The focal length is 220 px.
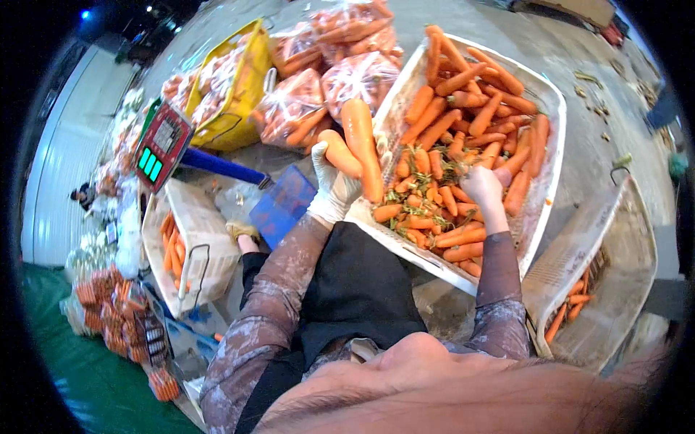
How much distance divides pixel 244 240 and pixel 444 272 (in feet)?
2.575

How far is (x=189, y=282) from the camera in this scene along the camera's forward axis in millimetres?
740

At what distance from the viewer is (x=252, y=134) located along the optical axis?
991 mm

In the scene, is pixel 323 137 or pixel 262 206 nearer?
pixel 323 137

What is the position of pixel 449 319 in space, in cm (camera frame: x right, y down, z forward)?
(34.7, 35.3, 71.5)

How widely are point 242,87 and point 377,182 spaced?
76.5 cm

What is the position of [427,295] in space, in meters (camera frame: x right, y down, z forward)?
(0.261, 0.254, 0.740)

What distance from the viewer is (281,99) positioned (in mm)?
693

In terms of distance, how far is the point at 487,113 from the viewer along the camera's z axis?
0.527 m

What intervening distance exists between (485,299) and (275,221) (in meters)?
0.762

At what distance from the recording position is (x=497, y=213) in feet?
1.203

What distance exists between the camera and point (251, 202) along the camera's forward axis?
100.8 centimetres

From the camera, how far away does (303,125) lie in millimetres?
731

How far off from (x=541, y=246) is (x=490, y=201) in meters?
0.552

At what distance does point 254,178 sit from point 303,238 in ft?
2.023

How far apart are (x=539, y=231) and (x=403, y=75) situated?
1.658 feet

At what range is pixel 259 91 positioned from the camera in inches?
30.15

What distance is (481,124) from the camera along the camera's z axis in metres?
0.546

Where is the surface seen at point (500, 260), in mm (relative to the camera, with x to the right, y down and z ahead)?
(264, 67, 337)

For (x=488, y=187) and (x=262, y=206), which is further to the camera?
(x=262, y=206)
